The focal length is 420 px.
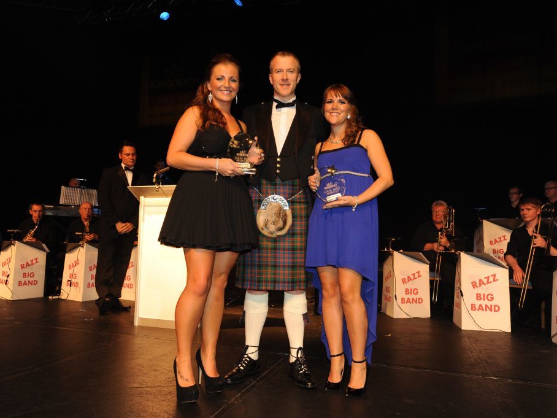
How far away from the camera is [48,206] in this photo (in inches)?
273

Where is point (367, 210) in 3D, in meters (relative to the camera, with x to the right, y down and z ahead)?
(0.45, 0.01, 2.16)

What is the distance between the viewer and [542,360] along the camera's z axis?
114 inches

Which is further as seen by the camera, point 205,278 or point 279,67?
point 279,67

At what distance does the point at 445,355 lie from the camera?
2.93 m

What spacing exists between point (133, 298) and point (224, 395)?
374cm

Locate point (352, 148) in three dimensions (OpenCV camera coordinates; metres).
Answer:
(0.38, -0.31, 2.18)

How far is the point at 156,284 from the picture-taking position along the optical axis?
366 centimetres

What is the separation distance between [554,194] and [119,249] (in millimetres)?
5896

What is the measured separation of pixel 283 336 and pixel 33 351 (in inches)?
71.1

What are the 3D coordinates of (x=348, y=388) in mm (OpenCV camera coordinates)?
(335, 855, 2021)

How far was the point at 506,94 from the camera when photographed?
22.2 ft

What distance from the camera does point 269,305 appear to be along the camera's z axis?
509 centimetres

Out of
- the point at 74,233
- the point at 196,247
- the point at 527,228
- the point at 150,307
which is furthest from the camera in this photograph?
the point at 74,233

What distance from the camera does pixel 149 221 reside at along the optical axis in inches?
146

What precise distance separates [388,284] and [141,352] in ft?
9.87

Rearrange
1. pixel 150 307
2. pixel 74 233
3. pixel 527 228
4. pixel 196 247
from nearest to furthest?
1. pixel 196 247
2. pixel 150 307
3. pixel 527 228
4. pixel 74 233

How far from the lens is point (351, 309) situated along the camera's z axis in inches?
82.0

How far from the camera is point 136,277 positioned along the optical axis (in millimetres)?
3746

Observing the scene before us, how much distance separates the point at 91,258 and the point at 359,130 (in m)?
4.29

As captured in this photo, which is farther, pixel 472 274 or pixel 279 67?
pixel 472 274

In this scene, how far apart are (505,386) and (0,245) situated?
6.48 meters
